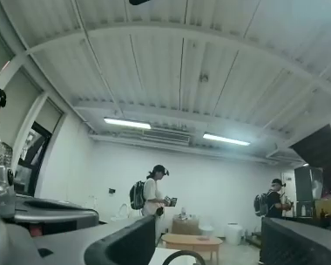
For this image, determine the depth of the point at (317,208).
0.97 metres.
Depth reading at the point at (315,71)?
0.99 metres.
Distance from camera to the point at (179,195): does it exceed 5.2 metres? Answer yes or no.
No.
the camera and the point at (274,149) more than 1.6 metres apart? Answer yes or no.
Yes.
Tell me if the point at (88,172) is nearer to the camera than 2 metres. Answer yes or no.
No.
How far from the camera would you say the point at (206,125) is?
2.92 metres.
